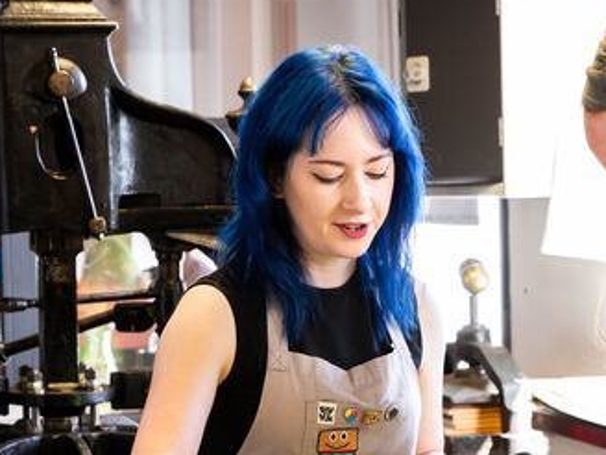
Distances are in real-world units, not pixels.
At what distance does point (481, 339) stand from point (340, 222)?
2076 millimetres

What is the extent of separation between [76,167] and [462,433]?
5.02ft

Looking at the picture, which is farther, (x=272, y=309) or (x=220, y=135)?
(x=220, y=135)

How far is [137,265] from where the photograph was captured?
4418 millimetres

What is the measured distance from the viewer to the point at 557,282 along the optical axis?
434cm

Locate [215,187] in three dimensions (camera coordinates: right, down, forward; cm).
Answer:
(-13, -6, 239)

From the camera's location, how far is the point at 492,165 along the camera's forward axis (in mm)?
3964

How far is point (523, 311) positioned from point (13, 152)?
258 cm

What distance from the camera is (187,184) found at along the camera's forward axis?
238 cm

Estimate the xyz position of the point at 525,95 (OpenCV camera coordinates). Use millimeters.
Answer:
(540, -320, 3855)

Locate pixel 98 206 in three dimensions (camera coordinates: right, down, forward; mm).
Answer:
(-285, -29, 2250)

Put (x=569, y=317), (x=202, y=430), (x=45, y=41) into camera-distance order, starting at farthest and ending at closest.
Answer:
(x=569, y=317) > (x=45, y=41) > (x=202, y=430)

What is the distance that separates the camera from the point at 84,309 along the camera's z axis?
169 inches

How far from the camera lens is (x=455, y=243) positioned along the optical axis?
473 centimetres

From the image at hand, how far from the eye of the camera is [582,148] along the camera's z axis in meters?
3.77

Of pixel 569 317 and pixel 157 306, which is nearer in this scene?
pixel 157 306

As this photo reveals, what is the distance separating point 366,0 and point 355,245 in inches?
116

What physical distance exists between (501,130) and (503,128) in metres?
0.02

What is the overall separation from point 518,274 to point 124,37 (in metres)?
1.31

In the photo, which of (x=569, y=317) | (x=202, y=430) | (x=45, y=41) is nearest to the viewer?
(x=202, y=430)

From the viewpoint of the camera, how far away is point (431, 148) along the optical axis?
167 inches

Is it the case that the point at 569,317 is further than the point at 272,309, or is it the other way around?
the point at 569,317

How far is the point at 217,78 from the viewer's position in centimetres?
458
